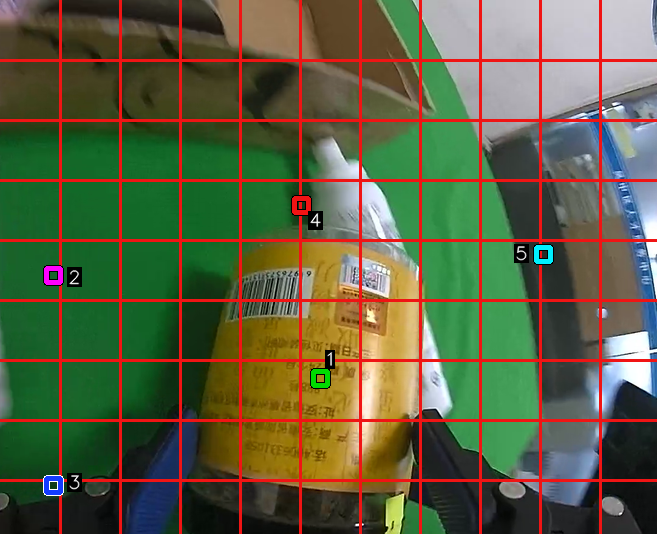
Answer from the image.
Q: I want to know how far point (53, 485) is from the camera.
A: Looks like 9.2 centimetres.
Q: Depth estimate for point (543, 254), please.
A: About 200.7 centimetres.
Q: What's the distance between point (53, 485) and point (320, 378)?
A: About 10.9 centimetres.
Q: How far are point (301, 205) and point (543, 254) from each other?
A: About 222.2 centimetres, straight-line.
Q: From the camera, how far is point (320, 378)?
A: Close to 10.5 centimetres.
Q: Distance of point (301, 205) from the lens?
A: Depth: 22.3 centimetres.
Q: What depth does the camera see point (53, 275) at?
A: Somewhere near 11.6 centimetres.
